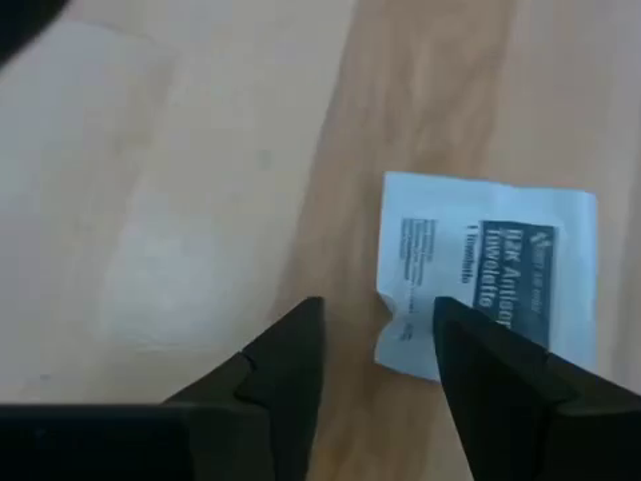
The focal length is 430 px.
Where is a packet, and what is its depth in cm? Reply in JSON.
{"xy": [488, 289], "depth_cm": 11.9}
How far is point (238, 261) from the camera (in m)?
0.124
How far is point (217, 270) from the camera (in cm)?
12.3
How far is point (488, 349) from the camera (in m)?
0.076
